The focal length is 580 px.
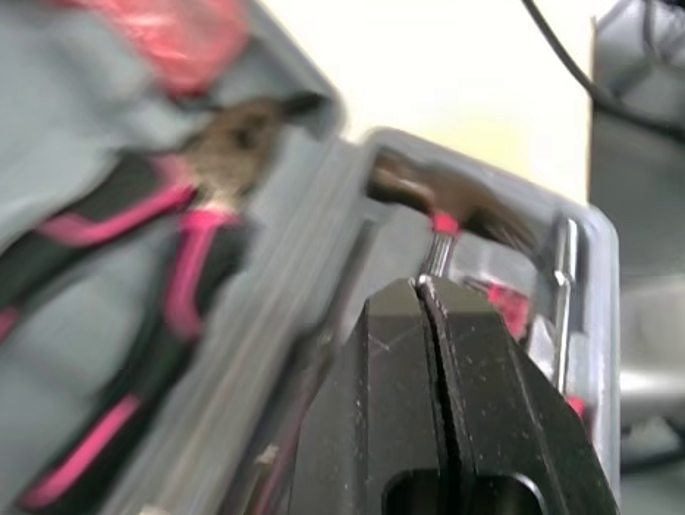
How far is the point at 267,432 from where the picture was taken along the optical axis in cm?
16.9

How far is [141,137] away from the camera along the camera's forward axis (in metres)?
0.219

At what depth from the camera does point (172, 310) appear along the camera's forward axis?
0.594 ft

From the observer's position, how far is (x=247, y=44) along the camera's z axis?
0.265m

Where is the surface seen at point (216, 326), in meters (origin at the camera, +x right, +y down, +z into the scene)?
(-0.040, 0.022, 0.185)

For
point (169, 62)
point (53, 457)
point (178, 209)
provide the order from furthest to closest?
point (169, 62)
point (178, 209)
point (53, 457)

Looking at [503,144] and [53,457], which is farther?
[503,144]

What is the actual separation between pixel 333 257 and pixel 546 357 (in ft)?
0.309

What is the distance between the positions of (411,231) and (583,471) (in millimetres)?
171

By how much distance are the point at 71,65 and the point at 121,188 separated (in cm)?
6.4

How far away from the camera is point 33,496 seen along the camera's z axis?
14.3 cm

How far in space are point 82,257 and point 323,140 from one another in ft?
0.356

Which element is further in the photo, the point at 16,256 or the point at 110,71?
the point at 110,71

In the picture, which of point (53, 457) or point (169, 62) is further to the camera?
point (169, 62)

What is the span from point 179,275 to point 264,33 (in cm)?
14.6

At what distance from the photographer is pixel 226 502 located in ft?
0.503

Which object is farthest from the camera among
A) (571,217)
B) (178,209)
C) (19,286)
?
(571,217)

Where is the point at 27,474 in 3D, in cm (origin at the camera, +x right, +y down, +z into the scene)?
(-7.8, 5.4, 14.4)

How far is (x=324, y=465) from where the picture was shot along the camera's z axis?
0.203 ft

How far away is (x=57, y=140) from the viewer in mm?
211

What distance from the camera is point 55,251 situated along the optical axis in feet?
0.593

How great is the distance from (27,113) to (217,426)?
0.138 m

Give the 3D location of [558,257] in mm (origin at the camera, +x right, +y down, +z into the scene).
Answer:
(99, 0, 257)
